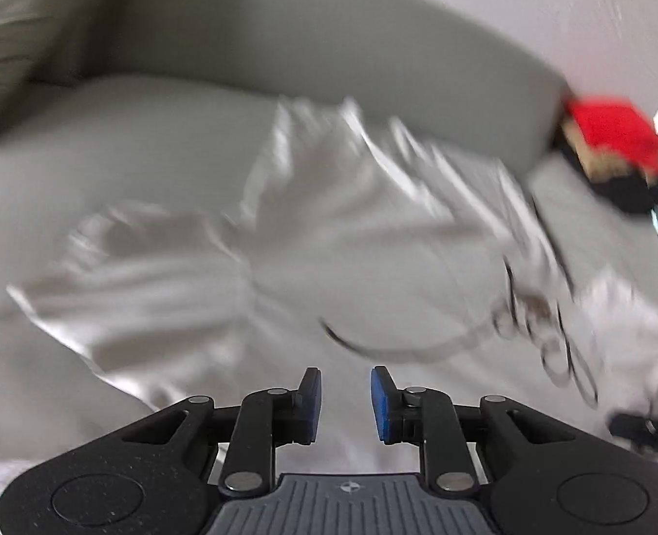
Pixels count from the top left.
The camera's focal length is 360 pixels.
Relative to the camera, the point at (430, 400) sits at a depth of 9.2 cm.
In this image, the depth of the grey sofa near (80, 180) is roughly 24.7 cm.
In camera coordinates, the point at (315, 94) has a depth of 54.5 cm.
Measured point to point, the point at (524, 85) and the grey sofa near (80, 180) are 67.5 cm apart.
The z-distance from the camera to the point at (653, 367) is 27.0 cm.
